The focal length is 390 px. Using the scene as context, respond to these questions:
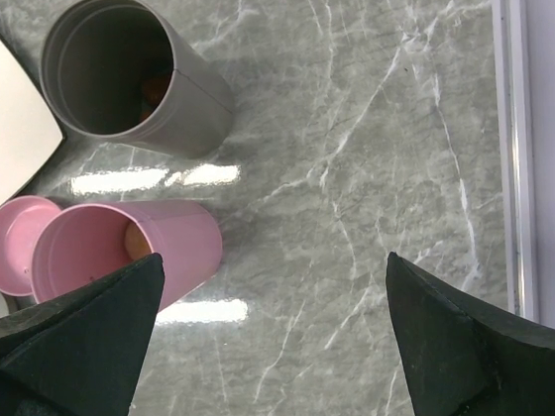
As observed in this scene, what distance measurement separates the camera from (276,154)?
1.382 feet

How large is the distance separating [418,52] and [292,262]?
255 millimetres

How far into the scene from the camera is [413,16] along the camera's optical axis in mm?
395

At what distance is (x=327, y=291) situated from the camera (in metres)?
0.42

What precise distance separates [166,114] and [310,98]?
0.579 feet

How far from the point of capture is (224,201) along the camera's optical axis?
1.417 ft

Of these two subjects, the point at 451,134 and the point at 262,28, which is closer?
the point at 451,134

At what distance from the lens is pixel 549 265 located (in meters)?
0.39

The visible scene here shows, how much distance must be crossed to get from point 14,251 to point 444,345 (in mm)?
510

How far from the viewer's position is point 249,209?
0.43 metres

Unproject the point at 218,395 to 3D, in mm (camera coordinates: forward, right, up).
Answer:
(441, -67, -215)

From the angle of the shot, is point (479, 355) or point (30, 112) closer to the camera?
point (479, 355)

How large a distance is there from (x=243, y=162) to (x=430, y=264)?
22.6 centimetres

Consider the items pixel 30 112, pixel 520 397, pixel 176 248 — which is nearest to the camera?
pixel 520 397

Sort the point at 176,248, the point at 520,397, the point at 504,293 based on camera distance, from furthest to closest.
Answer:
the point at 504,293 > the point at 176,248 > the point at 520,397

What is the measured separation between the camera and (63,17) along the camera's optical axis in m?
0.29

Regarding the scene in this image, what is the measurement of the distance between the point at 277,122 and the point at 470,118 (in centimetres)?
19.8

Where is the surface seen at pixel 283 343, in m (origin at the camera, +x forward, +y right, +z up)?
(0.427, 0.007, -0.149)

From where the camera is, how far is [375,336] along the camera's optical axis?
0.41m

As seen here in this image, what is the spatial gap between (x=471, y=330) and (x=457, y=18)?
0.40 metres

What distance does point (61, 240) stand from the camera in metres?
0.32

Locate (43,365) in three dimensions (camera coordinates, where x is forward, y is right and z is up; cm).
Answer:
(7.8, -4.7, -3.2)

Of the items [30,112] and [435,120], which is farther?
[30,112]
